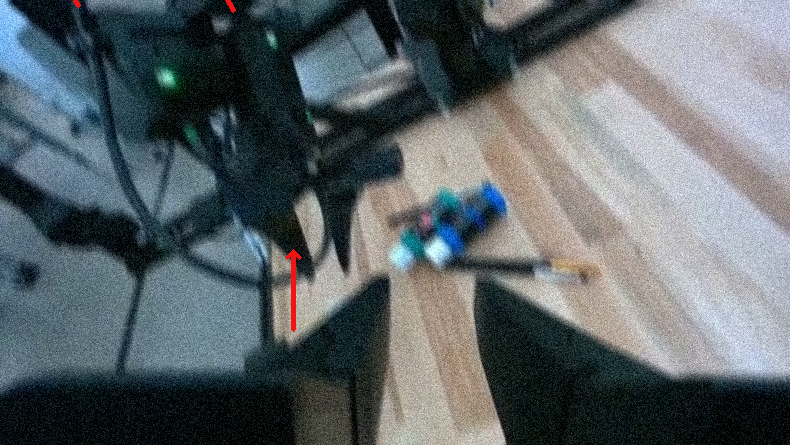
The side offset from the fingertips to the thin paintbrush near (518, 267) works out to 11.1 centimeters to the right.
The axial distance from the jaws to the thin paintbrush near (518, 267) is 26.2 centimeters.
